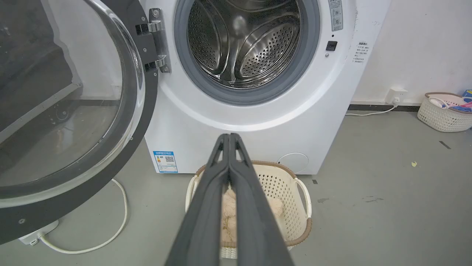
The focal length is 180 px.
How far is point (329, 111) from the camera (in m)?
0.509
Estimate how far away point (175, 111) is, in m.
0.508
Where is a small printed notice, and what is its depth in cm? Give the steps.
Location: (164, 157)
Edge pixels: (156, 163), (175, 160)
Size in pixels = √((175 − 156)² + (163 − 160)²) = 19 px
True size ≈ 6.8 cm
Depth = focal length × true size ÷ size in pixels = 180 × 6.8 ÷ 19 = 64.4 cm
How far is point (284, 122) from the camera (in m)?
0.531
